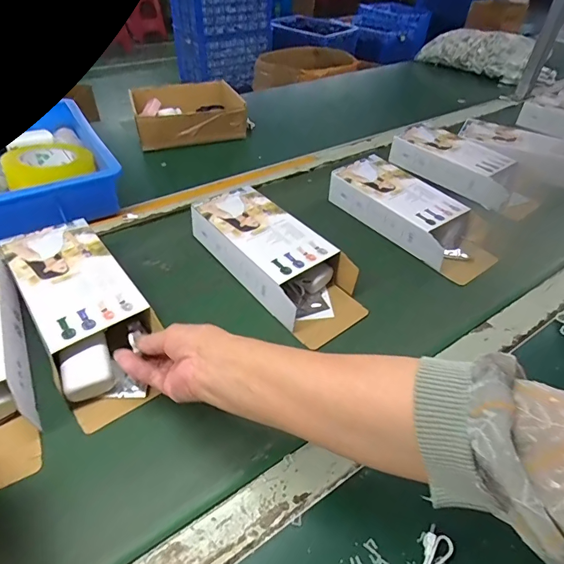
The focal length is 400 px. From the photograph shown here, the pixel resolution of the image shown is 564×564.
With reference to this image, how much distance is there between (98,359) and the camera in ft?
1.28

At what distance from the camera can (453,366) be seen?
0.878ft

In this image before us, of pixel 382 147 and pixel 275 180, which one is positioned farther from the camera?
pixel 382 147

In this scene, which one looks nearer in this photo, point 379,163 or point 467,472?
point 467,472

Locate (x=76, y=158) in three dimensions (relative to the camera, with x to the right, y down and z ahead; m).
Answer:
(-0.328, -0.197, 0.642)

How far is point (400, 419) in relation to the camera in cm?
25.4

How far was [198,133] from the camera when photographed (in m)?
0.79

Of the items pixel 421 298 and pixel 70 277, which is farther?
pixel 421 298

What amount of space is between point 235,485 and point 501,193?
1.926 ft

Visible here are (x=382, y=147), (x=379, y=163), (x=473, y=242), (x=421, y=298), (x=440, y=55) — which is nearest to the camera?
(x=421, y=298)

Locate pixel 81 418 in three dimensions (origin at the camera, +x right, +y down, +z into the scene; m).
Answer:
(-0.187, 0.127, 0.375)

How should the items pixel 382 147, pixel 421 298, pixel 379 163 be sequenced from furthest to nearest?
pixel 382 147 → pixel 379 163 → pixel 421 298

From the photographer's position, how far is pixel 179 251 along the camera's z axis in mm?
550

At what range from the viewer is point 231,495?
328 mm

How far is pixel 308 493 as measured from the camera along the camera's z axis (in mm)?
330

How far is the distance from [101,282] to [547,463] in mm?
409

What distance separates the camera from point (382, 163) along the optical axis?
0.64m

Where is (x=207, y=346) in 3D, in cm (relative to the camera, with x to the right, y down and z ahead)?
(-5.9, 5.1, 31.8)

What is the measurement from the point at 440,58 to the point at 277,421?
51.31 inches

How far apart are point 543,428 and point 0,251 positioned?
52.9 cm

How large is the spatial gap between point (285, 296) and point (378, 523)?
0.22 metres

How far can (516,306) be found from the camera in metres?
0.49

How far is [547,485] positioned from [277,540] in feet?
0.63
